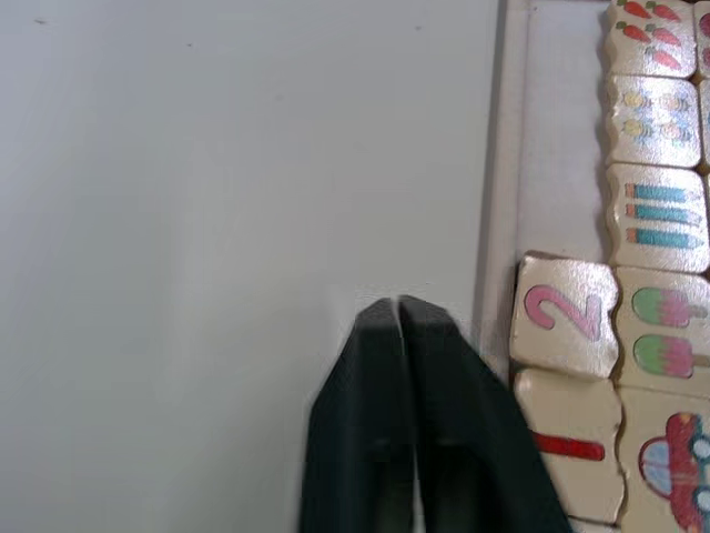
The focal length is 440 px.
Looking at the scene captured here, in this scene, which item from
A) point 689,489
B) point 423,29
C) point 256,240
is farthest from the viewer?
point 423,29

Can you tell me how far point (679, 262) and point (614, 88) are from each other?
0.215 ft

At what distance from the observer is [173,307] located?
5.58 inches

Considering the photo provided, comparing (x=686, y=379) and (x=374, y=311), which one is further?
(x=686, y=379)

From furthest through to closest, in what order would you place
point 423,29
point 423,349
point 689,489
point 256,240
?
point 423,29 > point 256,240 > point 689,489 > point 423,349

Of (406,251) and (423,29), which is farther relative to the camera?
(423,29)

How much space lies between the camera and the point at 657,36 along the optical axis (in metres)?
0.156

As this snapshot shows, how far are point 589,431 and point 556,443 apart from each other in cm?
1.0

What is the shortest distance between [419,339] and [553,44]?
0.143 metres

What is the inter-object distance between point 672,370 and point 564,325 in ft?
0.100

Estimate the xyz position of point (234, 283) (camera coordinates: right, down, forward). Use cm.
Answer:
(-4.0, 0.6, 14.2)

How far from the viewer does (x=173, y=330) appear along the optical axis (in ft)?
0.456

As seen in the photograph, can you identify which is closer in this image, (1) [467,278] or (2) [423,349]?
(2) [423,349]

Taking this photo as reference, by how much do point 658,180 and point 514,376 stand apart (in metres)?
0.080

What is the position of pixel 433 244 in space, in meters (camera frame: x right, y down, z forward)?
(0.025, -0.007, 0.141)

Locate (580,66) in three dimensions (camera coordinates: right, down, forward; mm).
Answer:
(82, -74, 158)

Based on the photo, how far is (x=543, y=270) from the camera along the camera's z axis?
133mm

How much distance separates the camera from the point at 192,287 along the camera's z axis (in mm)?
143

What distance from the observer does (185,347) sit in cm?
13.7

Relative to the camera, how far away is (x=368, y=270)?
14.0 cm

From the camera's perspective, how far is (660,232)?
13.3 cm

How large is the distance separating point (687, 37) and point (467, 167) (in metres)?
0.095

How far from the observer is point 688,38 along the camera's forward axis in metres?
0.155
